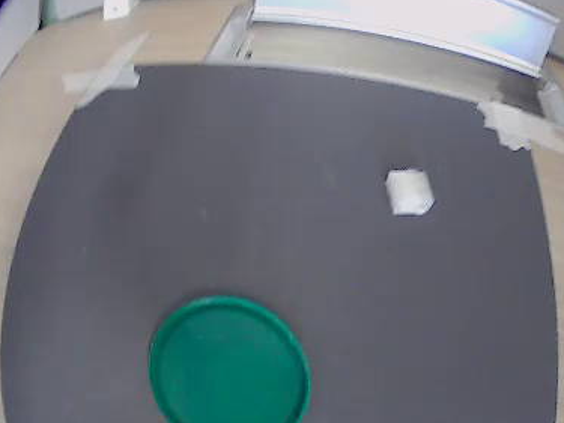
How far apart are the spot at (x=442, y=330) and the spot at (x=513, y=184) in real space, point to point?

around 12.8 cm

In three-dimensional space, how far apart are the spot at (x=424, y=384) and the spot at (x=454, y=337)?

around 3.3 cm

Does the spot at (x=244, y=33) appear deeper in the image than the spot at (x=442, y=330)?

yes

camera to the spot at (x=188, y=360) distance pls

around 20.4 cm

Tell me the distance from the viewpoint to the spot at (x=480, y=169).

around 27.5 cm

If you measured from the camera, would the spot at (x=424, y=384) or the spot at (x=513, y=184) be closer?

the spot at (x=424, y=384)

